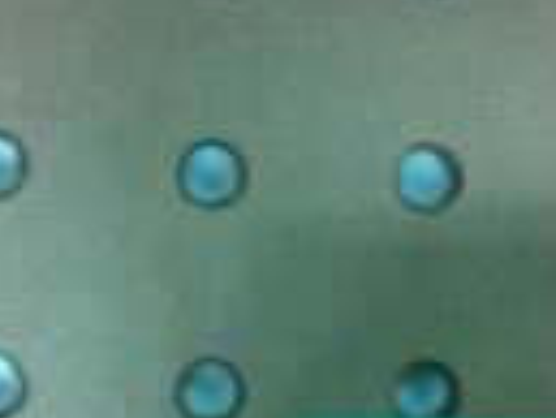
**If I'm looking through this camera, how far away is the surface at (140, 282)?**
152 mm

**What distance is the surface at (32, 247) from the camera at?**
151 mm

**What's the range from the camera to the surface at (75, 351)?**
151 mm

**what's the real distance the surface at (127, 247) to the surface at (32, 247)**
11 mm

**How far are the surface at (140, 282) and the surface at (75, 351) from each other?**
11 mm

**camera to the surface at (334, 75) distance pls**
155 mm

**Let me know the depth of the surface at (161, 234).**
152 mm

